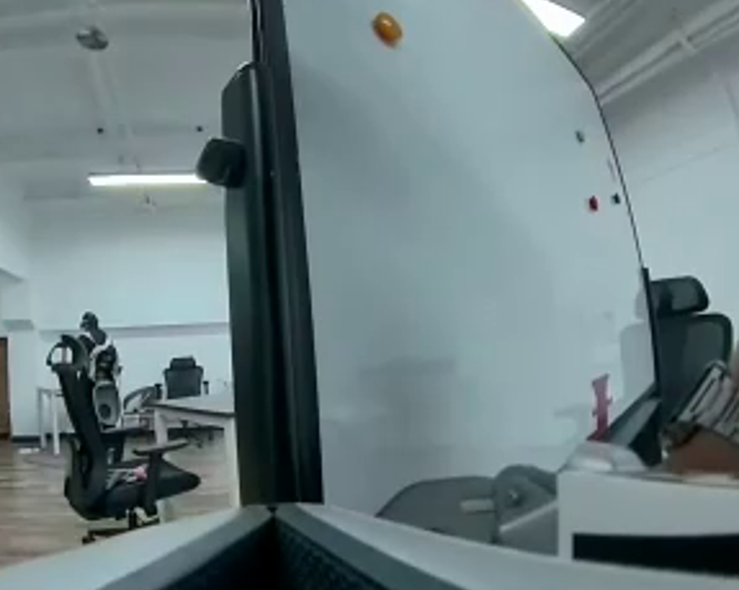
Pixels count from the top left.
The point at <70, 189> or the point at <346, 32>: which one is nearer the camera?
point at <346, 32>
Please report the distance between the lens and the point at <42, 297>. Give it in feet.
10.9
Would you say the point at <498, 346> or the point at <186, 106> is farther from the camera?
point at <186, 106>
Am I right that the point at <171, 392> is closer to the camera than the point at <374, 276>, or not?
No.
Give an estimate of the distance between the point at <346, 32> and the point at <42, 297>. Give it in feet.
15.4
